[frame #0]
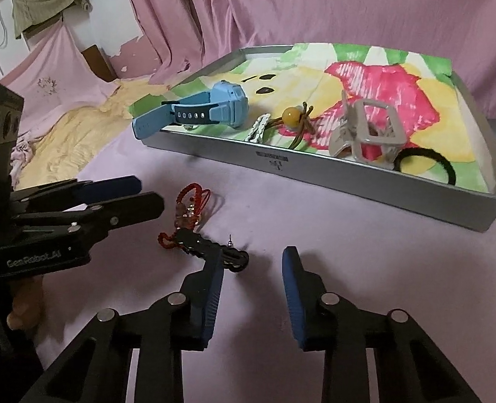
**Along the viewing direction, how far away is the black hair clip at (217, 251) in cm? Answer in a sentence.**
It's 11.4 cm away.

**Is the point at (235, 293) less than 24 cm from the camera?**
Yes

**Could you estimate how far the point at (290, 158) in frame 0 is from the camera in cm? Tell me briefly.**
14.7 cm from the camera.

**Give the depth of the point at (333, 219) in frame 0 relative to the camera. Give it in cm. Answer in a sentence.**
It's roughly 14.4 cm from the lens.

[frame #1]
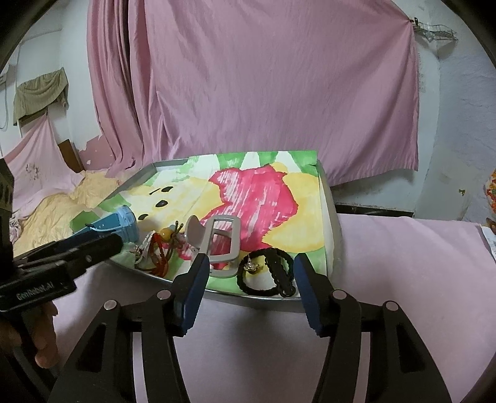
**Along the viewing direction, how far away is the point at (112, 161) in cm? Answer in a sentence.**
It's roughly 151.6 cm from the lens.

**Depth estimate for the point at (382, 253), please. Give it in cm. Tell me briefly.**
16.9 cm from the camera.

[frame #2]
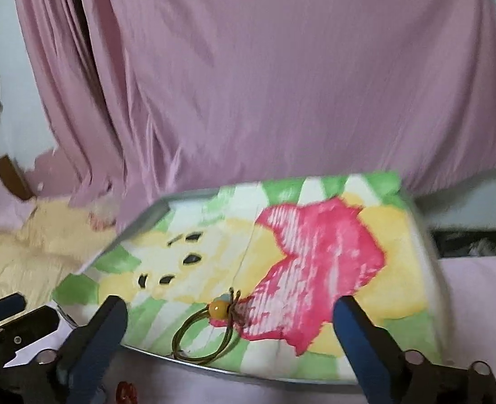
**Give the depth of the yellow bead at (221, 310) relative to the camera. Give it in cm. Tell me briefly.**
Approximately 20.3 cm.

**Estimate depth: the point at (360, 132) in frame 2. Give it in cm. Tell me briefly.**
84.7 cm, roughly.

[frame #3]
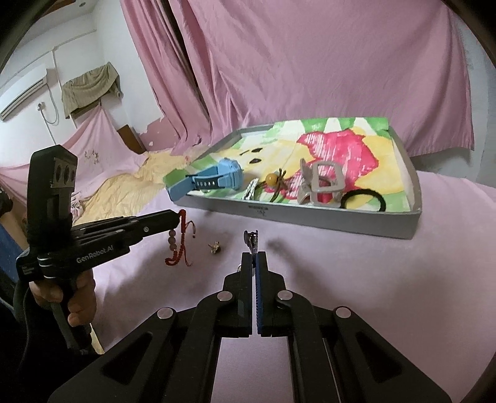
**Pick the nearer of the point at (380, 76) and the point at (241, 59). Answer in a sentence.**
It's the point at (380, 76).

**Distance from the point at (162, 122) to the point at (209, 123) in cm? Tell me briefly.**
About 73.6 cm apart.

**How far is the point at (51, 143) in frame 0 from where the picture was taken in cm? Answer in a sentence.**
The point at (51, 143) in frame 0 sits about 124.1 cm away.

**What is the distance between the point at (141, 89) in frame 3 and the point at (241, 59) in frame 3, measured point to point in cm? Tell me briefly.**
140.4 cm or so.

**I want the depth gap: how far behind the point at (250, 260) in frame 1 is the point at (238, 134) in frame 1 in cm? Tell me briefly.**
Close to 70.4 cm.

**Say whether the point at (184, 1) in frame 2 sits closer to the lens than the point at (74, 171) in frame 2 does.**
Yes

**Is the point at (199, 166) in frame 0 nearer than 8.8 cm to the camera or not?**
No

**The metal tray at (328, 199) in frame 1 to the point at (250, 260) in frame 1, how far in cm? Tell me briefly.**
Approximately 11.7 cm.

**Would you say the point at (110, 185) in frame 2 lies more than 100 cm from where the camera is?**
Yes

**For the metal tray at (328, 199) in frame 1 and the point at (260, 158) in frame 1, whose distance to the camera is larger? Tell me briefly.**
The point at (260, 158) in frame 1, by depth.

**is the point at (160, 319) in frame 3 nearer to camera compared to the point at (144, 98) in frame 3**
Yes

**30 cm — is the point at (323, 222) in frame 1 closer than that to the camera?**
Yes

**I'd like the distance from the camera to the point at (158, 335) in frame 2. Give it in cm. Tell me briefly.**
Close to 21.1 cm.

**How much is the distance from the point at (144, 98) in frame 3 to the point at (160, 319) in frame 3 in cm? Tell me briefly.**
222.6 cm or so.

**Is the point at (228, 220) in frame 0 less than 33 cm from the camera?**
Yes

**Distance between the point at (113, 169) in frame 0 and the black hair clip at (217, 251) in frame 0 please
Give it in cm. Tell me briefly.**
About 20.4 cm, straight-line.

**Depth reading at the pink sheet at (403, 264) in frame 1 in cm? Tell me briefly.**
15.1 cm from the camera.

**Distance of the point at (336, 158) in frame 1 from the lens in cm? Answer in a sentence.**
It's 83.0 cm away.

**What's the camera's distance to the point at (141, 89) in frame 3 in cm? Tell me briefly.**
Maybe 148.7 cm.

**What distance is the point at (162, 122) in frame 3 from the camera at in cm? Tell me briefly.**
172.3 cm from the camera.

